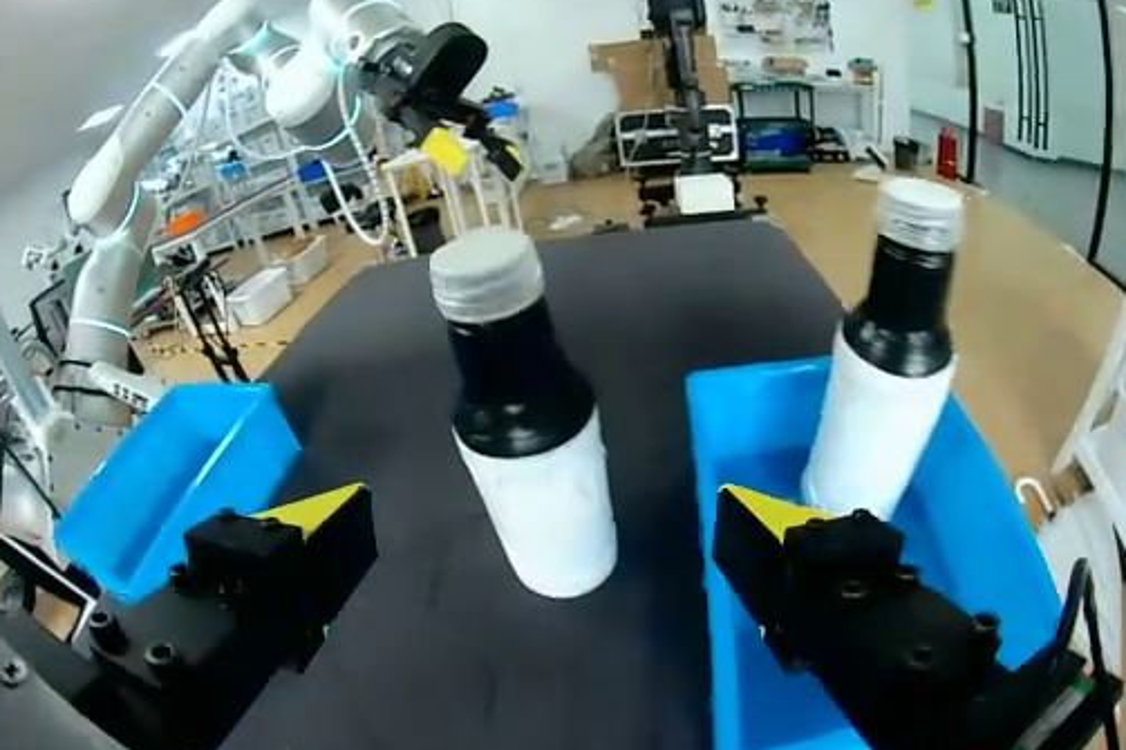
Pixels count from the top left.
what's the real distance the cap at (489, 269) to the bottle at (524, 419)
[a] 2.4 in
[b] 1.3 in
a
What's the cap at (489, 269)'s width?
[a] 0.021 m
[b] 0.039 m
b
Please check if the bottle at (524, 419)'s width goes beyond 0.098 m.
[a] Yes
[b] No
b
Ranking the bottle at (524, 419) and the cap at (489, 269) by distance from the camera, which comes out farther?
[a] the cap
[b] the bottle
b
